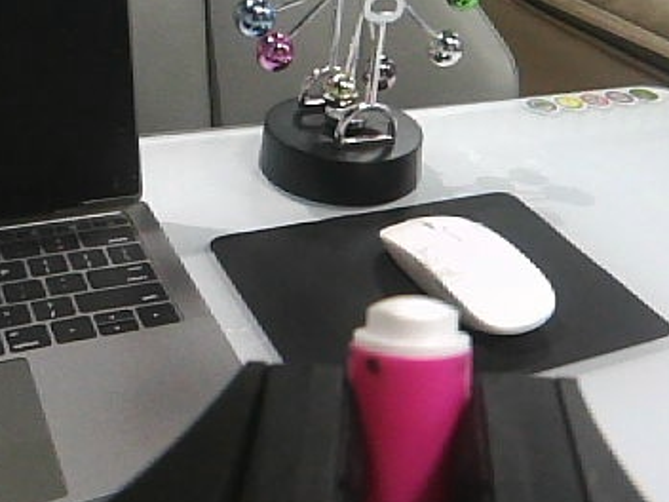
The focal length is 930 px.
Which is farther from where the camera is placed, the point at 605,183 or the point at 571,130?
the point at 571,130

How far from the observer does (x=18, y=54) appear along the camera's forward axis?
48.0cm

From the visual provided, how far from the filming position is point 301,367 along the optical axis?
11.5cm

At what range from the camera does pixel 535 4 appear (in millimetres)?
1496

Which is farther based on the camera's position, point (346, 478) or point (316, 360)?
point (316, 360)

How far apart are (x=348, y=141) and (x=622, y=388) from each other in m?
0.229

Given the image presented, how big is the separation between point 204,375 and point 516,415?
12.86 inches

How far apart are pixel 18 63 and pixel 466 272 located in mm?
249

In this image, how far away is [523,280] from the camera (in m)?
0.483

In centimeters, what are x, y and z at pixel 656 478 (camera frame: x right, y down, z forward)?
(14.0, 9.9, 40.0)

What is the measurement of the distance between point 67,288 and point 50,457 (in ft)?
0.361

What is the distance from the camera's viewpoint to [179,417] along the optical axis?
1.291ft

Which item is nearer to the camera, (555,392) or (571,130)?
(555,392)

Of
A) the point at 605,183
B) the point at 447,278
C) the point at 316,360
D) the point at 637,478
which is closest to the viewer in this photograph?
the point at 637,478

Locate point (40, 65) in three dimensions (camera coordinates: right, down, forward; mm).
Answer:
(-148, -94, 486)

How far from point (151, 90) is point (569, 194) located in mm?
366

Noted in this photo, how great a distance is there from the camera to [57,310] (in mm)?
444

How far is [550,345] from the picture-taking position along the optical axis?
1.546 feet

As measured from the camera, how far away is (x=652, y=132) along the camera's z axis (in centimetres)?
72.9

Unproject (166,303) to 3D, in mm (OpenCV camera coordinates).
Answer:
(-80, 25, 457)

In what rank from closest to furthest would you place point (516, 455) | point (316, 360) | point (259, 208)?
point (516, 455) < point (316, 360) < point (259, 208)

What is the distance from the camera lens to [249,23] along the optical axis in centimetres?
52.8

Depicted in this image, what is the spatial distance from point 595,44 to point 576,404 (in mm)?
1369
